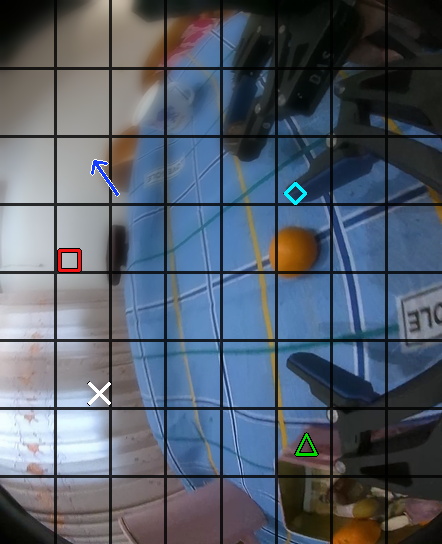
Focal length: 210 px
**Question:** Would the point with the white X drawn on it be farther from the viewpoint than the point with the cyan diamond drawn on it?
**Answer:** yes

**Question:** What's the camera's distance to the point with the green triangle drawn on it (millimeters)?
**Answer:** ~114mm

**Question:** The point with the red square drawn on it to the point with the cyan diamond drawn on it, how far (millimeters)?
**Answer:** ~2546mm

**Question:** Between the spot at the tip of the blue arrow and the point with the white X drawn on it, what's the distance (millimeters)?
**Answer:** ~2246mm

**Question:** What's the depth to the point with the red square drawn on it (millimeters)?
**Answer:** ~1817mm

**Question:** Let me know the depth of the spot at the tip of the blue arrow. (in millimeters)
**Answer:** ~1659mm

